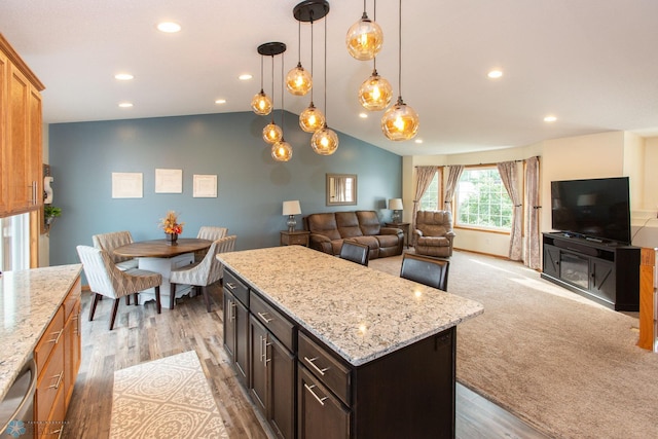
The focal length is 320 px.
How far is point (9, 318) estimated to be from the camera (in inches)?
60.2

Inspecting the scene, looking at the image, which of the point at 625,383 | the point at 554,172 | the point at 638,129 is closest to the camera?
the point at 625,383

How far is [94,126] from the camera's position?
4797 mm

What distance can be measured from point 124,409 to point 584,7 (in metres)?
4.33

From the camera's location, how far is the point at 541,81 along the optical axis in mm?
3531

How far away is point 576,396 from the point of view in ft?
7.68

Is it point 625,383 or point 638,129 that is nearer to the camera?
point 625,383

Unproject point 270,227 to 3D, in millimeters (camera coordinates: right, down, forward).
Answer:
(-1141, 162, 6379)

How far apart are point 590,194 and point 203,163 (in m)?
6.03

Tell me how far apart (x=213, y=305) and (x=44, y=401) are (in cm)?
278

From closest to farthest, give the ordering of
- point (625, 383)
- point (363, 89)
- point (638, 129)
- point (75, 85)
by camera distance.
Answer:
point (363, 89)
point (625, 383)
point (75, 85)
point (638, 129)

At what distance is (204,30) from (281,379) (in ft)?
8.45

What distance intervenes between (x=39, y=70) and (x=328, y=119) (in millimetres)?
4431

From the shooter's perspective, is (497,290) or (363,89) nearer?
(363,89)

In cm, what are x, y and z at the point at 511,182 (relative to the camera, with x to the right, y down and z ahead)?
(383, -78, 681)

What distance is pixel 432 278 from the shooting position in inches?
85.4

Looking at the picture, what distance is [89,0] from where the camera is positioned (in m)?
1.92

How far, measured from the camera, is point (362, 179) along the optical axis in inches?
309

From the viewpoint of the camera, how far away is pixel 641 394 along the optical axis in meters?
2.38

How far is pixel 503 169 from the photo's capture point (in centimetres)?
698

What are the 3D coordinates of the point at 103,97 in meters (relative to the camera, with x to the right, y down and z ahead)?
(-2.63, -1.43, 3.79)

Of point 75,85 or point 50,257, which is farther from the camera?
point 50,257

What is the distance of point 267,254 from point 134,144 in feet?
11.5
